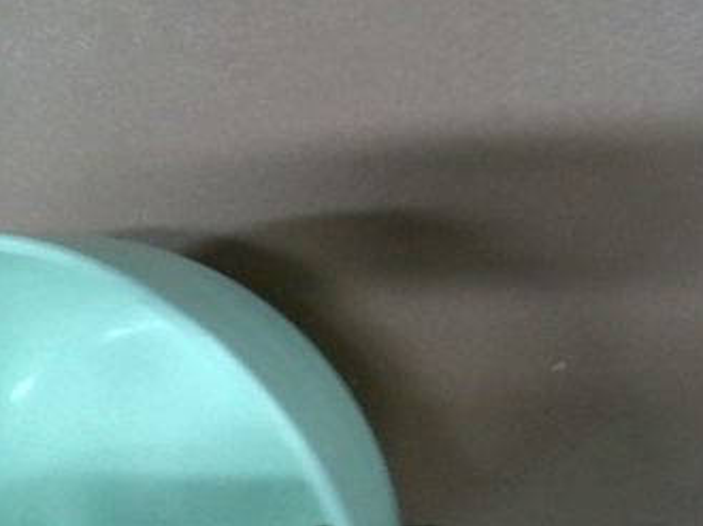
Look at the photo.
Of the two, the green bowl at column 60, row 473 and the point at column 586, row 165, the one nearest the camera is the point at column 586, row 165.
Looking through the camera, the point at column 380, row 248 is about 0.171 meters away.
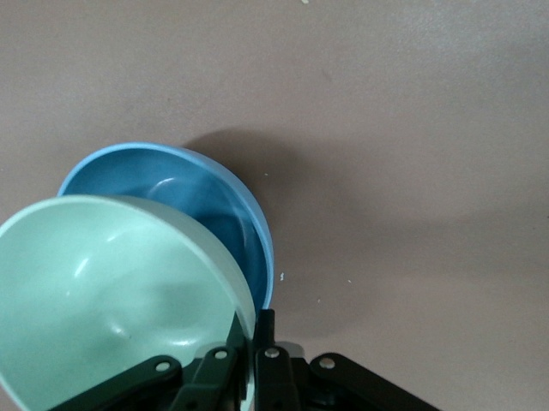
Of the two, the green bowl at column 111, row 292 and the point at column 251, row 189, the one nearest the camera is the green bowl at column 111, row 292.
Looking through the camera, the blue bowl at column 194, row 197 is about 0.197 meters away.
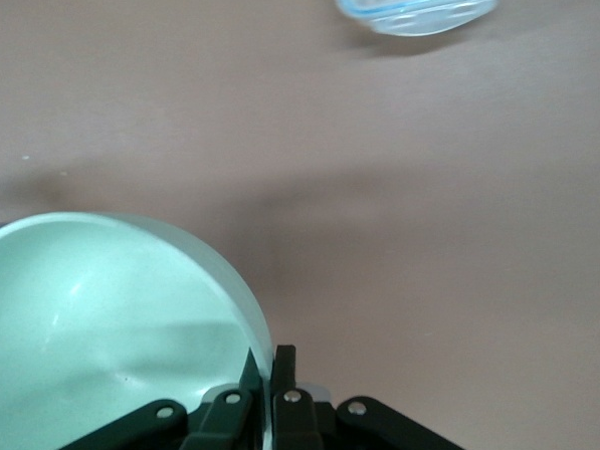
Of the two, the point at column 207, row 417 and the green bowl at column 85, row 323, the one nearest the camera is the point at column 207, row 417.
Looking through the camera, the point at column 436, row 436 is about 0.097 meters away.
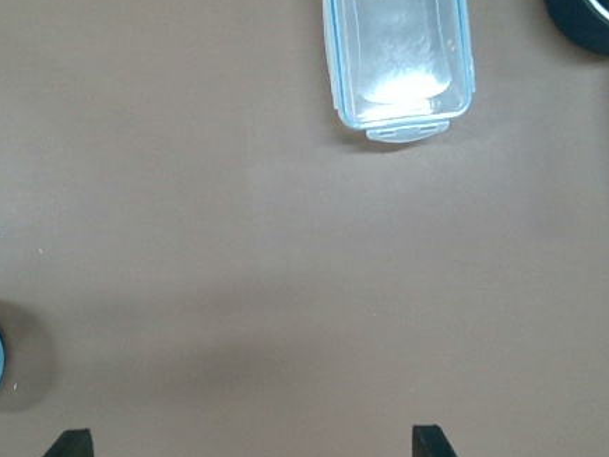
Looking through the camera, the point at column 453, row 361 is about 0.616 meters away.
